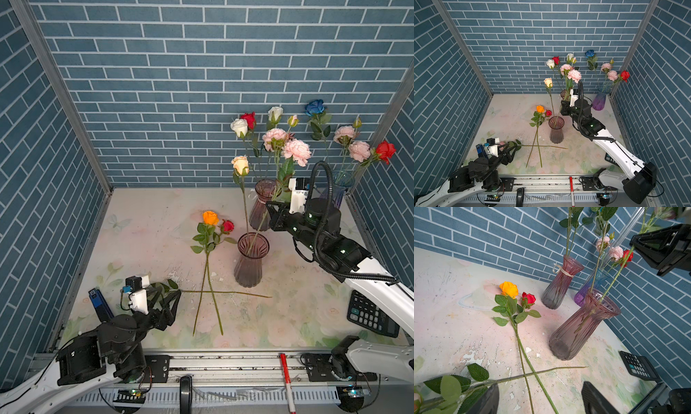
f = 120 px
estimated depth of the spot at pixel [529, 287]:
24.6 inches.
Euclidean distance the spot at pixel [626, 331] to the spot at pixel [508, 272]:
31.8 inches.
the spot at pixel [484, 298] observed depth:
16.0 inches.
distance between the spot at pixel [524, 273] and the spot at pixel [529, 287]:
5.5 inches.
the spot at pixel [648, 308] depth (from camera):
28.6 inches.
